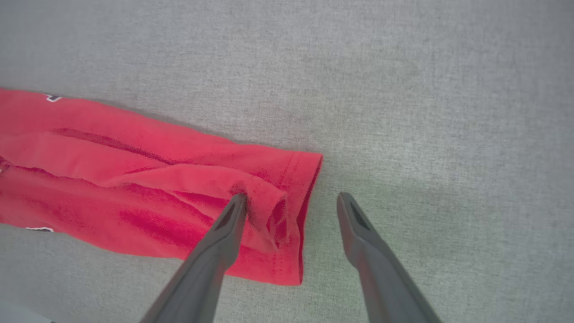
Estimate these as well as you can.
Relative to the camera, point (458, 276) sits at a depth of 0.131m.
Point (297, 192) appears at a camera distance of 0.137m.
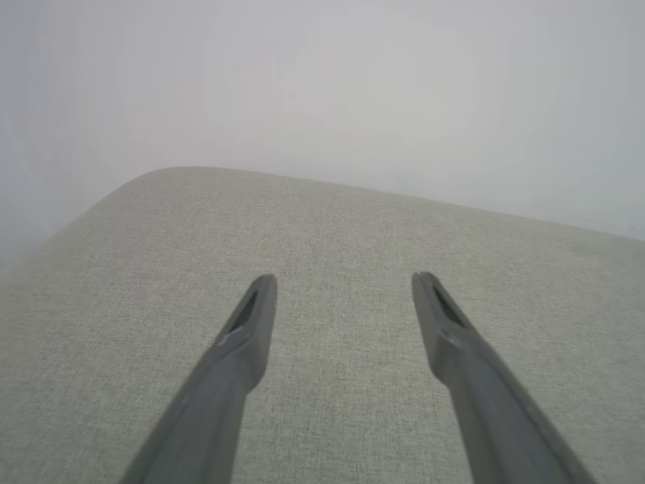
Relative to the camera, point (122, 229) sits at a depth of 0.349m.
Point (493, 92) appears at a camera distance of 0.551m.
